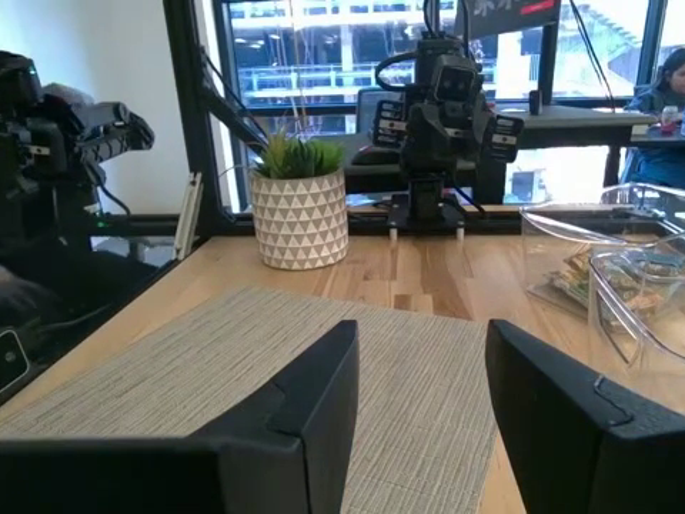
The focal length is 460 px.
What is the depth value of point (577, 430)? (Unit: inches) Reply in plain English. -> Looks like 2.4in.
In terms of distance to the camera, which is greater: point (545, 83) or point (122, 417)? Reply in plain English. -> I think point (545, 83).
Give me the range from the camera to point (535, 404). (Unit: inches) Reply in plain English. -> Point (535, 404) sits about 2.9in away.
